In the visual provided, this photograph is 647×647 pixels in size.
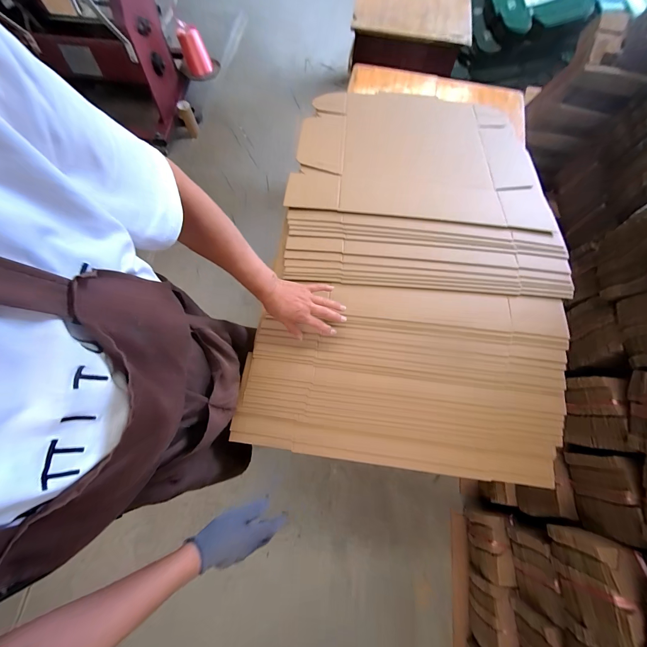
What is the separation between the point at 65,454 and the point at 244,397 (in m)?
0.420

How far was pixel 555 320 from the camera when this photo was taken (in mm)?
636

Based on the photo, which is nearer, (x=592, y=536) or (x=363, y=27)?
(x=592, y=536)

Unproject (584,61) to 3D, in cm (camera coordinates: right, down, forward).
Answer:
(87.6, -87.9, 93.5)

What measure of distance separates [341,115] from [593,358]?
1.100 metres

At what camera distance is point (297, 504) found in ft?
4.064

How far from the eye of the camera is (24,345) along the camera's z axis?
6.49 inches

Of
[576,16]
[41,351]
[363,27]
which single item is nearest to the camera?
[41,351]

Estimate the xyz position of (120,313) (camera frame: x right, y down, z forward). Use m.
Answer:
(-0.164, -0.008, 0.226)

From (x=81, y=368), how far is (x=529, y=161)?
1117mm

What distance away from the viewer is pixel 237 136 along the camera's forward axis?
1.907 metres

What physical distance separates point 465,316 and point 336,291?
0.297 m

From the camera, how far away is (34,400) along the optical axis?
0.168m

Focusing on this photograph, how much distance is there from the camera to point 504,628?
903 mm

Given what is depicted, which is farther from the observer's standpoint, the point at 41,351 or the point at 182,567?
the point at 182,567

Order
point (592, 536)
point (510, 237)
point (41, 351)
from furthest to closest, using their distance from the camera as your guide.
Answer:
point (592, 536) > point (510, 237) > point (41, 351)

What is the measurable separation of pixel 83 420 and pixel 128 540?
149.9 cm

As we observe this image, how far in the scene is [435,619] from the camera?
117.1 centimetres

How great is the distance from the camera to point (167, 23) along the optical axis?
71.91 inches

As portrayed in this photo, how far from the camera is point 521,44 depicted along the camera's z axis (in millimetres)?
1662

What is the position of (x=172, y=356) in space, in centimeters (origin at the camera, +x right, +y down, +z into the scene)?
(-15.1, 3.3, 27.9)

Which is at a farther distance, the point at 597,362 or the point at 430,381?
the point at 597,362

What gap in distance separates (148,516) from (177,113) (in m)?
2.217
